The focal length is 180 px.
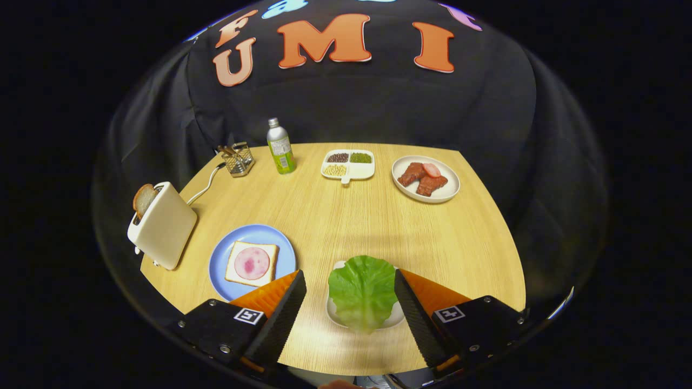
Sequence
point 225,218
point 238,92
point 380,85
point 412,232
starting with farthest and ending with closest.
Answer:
point 238,92
point 380,85
point 225,218
point 412,232

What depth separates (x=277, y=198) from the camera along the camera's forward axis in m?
0.460

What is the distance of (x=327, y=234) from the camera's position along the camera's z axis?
37.1cm

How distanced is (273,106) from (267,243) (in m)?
0.702

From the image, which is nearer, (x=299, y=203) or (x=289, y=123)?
(x=299, y=203)

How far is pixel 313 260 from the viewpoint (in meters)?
0.326

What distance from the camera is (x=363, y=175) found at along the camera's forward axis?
486 mm

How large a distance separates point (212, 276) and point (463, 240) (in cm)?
55.0

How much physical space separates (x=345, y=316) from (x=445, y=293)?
0.140 metres

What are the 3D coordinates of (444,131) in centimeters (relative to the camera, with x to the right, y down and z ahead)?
(38.8, -33.8, 61.1)

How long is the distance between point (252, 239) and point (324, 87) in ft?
2.142

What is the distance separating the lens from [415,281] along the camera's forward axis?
116 mm

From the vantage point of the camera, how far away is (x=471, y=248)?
0.313 metres

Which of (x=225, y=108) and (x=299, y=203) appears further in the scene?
(x=225, y=108)

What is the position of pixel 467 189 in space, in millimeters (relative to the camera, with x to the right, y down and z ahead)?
(347, -42, 445)

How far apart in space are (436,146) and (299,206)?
635 mm

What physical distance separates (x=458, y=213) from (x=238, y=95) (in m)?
1.073

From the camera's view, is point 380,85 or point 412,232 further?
point 380,85

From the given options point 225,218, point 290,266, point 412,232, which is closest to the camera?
point 290,266

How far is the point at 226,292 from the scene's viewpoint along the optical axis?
0.239 m

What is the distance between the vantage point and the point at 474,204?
1.315ft

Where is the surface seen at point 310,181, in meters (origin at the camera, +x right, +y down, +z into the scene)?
(-0.117, -0.069, 0.505)

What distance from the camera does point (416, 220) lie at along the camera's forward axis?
0.380 metres
